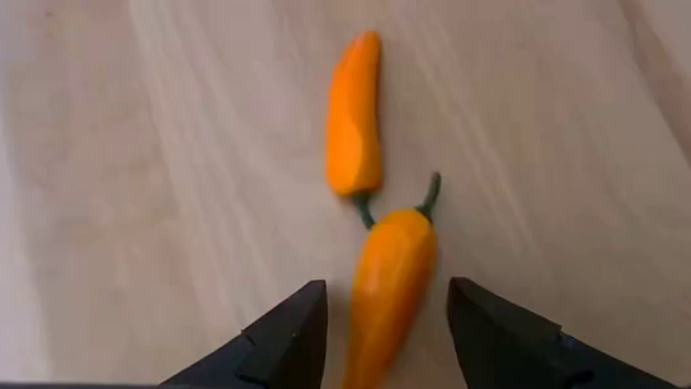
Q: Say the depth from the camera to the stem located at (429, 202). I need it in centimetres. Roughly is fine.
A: Its depth is about 11 centimetres.
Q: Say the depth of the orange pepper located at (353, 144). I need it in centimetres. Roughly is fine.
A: Its depth is about 11 centimetres.
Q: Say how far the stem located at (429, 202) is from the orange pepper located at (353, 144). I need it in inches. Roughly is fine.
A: It's about 1 inch.
